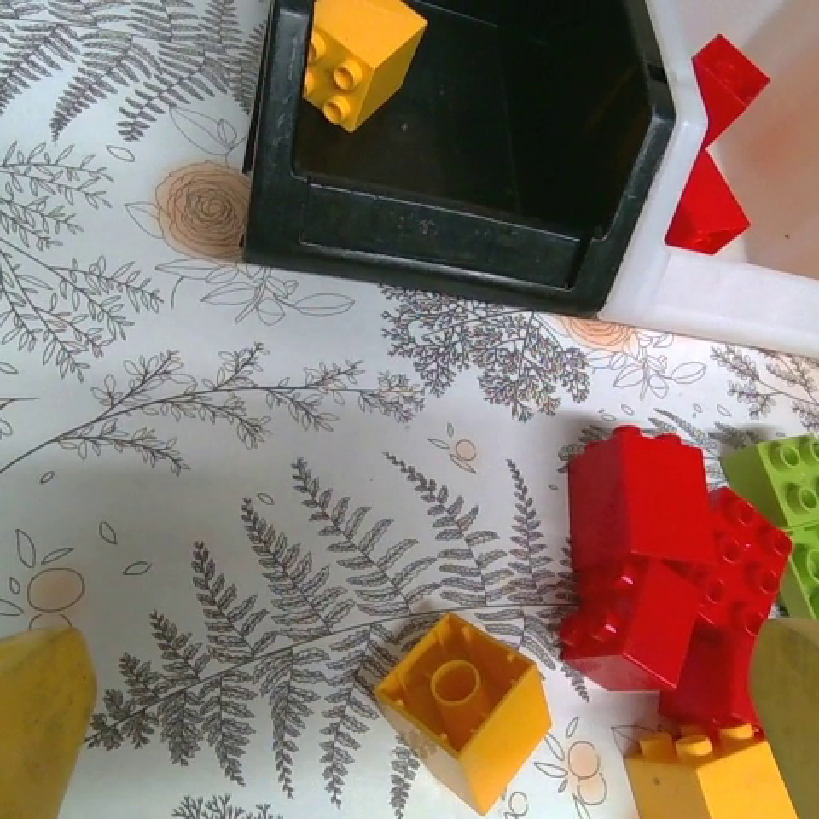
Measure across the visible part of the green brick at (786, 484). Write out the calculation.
Physical span: about 3.1 cm
Opposite edges: (773, 441), (799, 526)
Apparent span = sqrt((799 - 773)^2 + (526 - 441)^2) = 89 px
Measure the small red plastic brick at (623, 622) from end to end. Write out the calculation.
Physical span: about 3.1 cm
Opposite edges: (581, 610), (688, 641)
Apparent span = sqrt((688 - 581)^2 + (641 - 610)^2) = 111 px
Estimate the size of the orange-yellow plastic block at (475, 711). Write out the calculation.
Physical span: about 4.0 cm
Opposite edges: (410, 652), (526, 756)
Apparent span = sqrt((526 - 410)^2 + (756 - 652)^2) = 156 px
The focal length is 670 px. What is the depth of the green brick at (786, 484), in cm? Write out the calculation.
Distance from the camera = focal length * physical span / apparent span = 670 * 3.1 / 89 = 23.3 cm
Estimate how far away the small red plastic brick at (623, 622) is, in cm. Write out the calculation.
Distance from the camera = focal length * physical span / apparent span = 670 * 3.1 / 111 = 18.7 cm
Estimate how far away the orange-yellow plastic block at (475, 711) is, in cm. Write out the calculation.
Distance from the camera = focal length * physical span / apparent span = 670 * 4.0 / 156 = 17.2 cm
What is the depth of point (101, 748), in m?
0.158
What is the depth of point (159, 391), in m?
0.195
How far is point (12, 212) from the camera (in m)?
0.200
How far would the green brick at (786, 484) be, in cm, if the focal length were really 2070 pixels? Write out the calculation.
Distance from the camera = focal length * physical span / apparent span = 2070 * 3.1 / 89 = 72.1 cm
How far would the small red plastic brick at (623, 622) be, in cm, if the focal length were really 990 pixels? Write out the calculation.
Distance from the camera = focal length * physical span / apparent span = 990 * 3.1 / 111 = 27.6 cm
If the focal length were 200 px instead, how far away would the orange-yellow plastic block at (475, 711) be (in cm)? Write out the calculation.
Distance from the camera = focal length * physical span / apparent span = 200 * 4.0 / 156 = 5.1 cm
